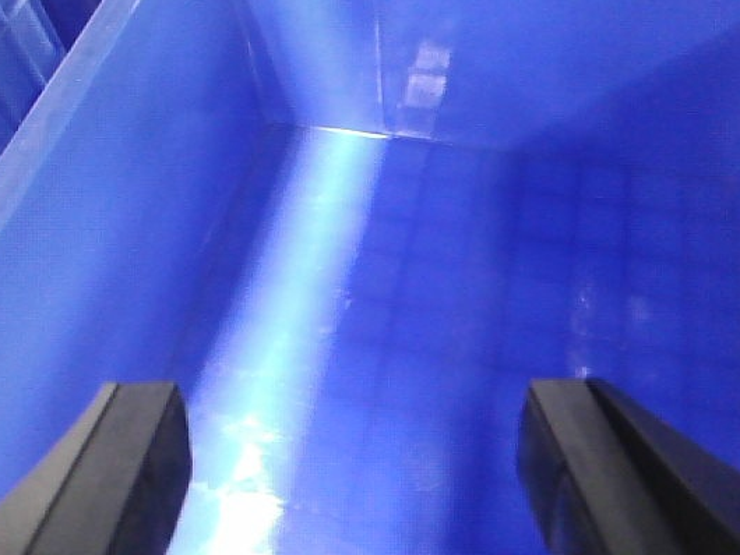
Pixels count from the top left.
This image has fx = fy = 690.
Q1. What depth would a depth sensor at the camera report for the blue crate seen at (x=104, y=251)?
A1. Approximately 12.3 in.

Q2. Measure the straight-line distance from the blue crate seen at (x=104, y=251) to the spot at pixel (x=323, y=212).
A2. Approximately 6.4 in.

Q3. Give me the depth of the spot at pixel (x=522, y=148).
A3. Approximately 17.7 in.

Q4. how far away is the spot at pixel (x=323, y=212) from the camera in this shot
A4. Approximately 17.4 in.

